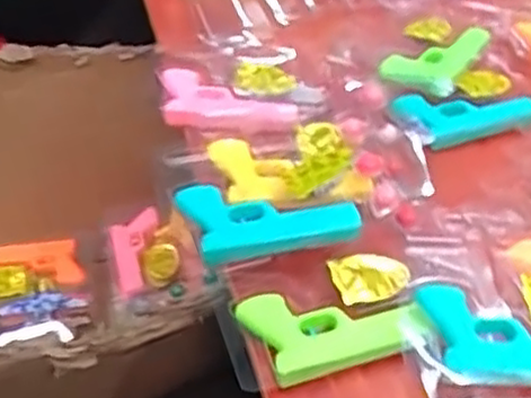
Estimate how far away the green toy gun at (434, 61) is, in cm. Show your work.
Edge pixels: (378, 75), (491, 36)
Physical size ≈ 10.6 cm
Size in the image = √((491 − 378)² + (75 − 36)²) = 120 px
Focal length ≈ 750 px
Depth = focal length × physical size / size in the image = 750 × 10.6 / 120 = 66.2 cm
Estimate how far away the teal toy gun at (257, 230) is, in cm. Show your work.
Edge pixels: (183, 216), (361, 216)
Physical size ≈ 12.2 cm
Size in the image = 361 − 183 = 178 px
Depth = focal length × physical size / size in the image = 750 × 12.2 / 178 = 51.4 cm
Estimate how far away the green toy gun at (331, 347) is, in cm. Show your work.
Edge pixels: (233, 307), (428, 330)
Physical size ≈ 12.1 cm
Size in the image = √((428 − 233)² + (330 − 307)²) = 196 px
Depth = focal length × physical size / size in the image = 750 × 12.1 / 196 = 46.3 cm
